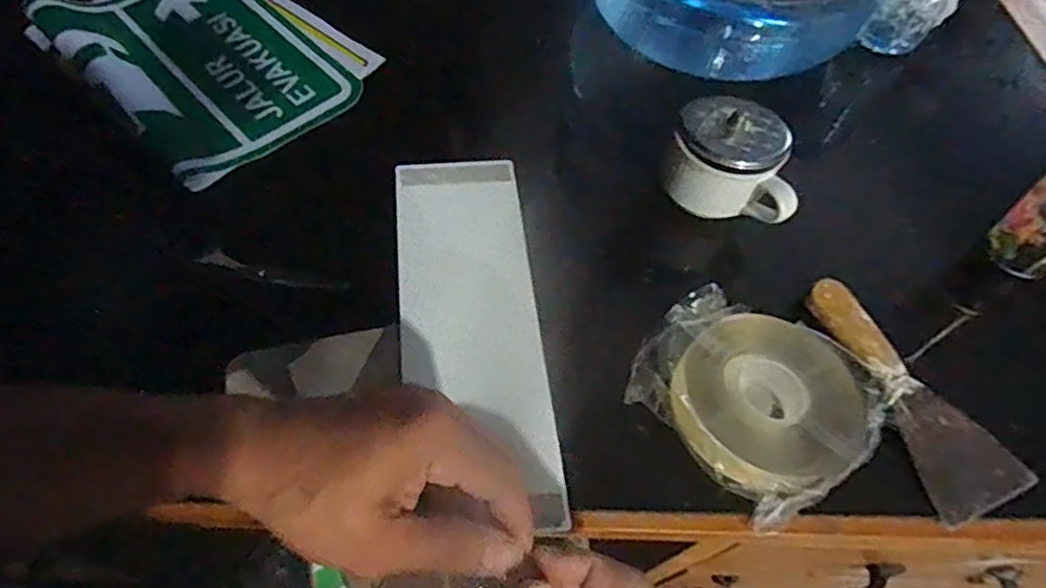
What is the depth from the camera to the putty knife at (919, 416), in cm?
41.8
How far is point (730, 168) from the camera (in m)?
0.453
